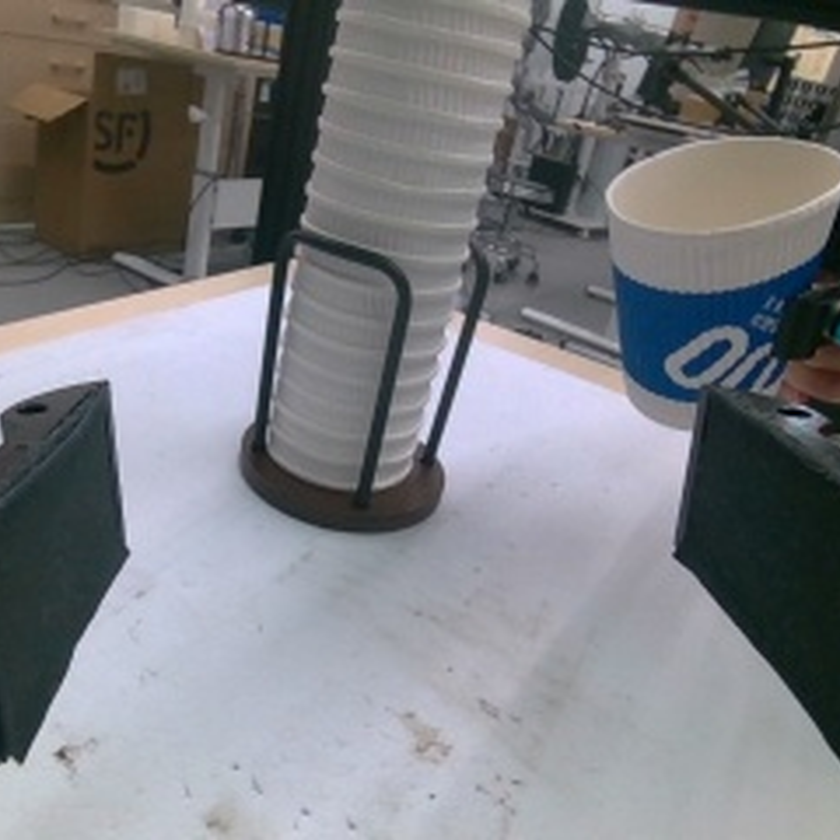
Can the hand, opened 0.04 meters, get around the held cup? No
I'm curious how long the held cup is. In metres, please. 0.11 meters
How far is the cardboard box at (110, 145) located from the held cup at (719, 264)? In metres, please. 2.46 meters
